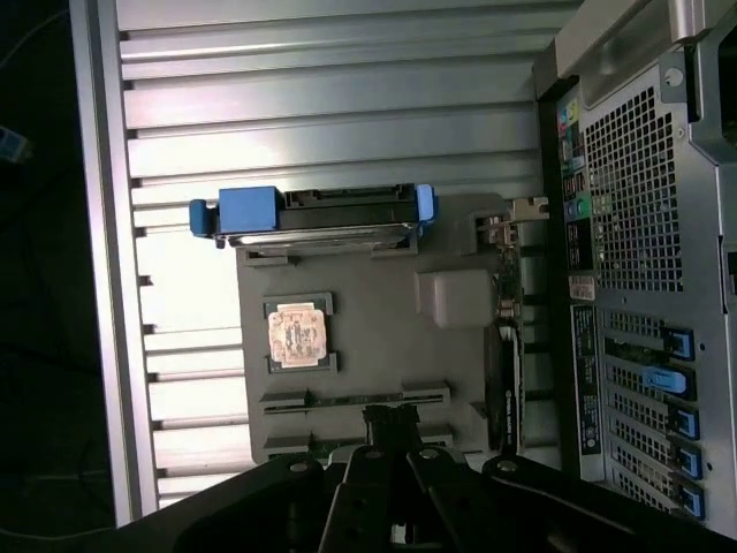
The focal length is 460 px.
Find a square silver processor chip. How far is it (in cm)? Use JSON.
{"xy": [297, 334], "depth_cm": 35.0}
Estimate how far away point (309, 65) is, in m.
0.367
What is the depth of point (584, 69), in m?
0.303
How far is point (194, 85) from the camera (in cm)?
36.6
